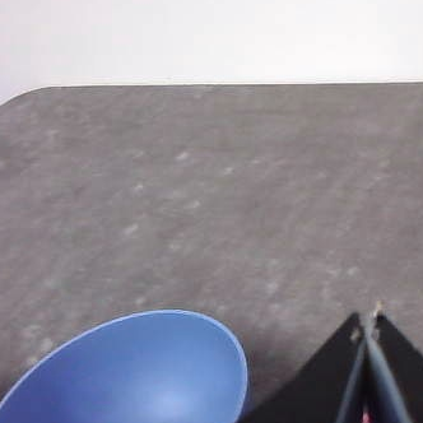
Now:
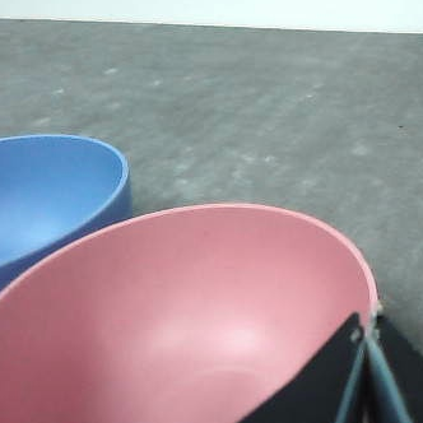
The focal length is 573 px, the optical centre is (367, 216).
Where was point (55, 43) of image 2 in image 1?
[122, 120]
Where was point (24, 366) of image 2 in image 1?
out of view
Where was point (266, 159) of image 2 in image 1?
[351, 272]
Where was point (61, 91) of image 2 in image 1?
[141, 186]
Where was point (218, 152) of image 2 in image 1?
[303, 264]
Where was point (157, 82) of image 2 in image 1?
[229, 169]
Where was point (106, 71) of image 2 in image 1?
[178, 157]
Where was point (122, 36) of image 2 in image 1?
[184, 105]
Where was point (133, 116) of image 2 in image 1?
[214, 218]
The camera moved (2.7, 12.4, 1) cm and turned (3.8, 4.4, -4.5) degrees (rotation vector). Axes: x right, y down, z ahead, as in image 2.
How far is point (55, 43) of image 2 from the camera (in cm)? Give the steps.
Same point in image 1: (122, 120)
Lens distortion: small
Corrected for the turn = (122, 120) rotated by (-3.8, -4.4, 4.5) degrees = (78, 135)
Disparity in y = 135 − 43 = 92 px
Pixels from centre = 135 − 216 = -81 px
Depth = (focal length × move down − pixels from centre × move ahead) / disparity = (573 × 12.4 − (-81) × 1) / 92 = (7105.2 − (-81)) / 92 = 7186.2 / 92 = 78.1 cm
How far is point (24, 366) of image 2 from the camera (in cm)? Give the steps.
Same point in image 1: out of view, so can't triangulate
Depth by eye ≈ 19.6 cm
